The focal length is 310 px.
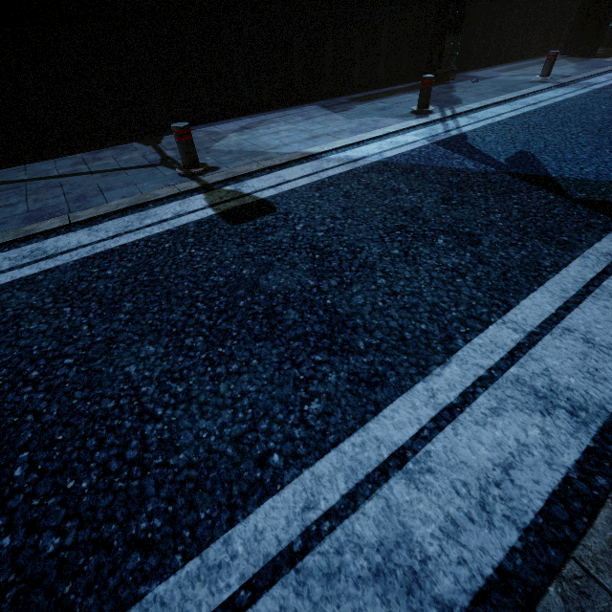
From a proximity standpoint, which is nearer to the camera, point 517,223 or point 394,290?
point 394,290

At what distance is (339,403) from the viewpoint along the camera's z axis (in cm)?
167

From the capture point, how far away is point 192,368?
1884mm

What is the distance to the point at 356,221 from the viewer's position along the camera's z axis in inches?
123

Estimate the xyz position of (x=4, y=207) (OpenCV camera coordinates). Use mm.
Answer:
(-3767, -1224, 3820)

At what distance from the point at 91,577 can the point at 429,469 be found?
145 cm

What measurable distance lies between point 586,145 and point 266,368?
569cm

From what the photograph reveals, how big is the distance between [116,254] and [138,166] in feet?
8.52

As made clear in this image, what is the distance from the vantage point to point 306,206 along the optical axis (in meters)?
3.45

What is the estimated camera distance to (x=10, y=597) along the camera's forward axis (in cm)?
115

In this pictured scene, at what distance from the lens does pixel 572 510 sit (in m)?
1.29

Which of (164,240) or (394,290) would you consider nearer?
(394,290)

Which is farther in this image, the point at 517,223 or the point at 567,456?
the point at 517,223

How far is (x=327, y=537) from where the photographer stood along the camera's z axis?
4.06 ft

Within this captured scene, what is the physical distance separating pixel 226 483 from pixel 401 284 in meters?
1.76

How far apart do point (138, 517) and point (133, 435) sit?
1.31ft

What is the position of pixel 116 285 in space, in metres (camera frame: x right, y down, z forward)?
(-1.58, -0.17, 2.54)

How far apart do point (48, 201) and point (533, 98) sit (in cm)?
938

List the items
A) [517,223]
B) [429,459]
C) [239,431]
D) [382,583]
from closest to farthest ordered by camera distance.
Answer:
[382,583] < [429,459] < [239,431] < [517,223]

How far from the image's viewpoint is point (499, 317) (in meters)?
2.06

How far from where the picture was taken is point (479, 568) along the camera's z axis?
46.1 inches

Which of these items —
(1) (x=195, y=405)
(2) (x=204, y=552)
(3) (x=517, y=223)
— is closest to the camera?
(2) (x=204, y=552)

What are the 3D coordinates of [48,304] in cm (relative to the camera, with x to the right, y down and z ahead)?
(-202, -1, 240)
